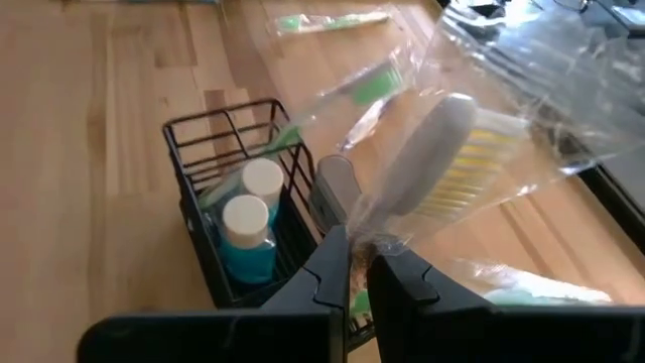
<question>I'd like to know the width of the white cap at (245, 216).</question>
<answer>2.1 centimeters</answer>
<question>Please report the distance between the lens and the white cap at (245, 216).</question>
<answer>16.5 centimeters</answer>
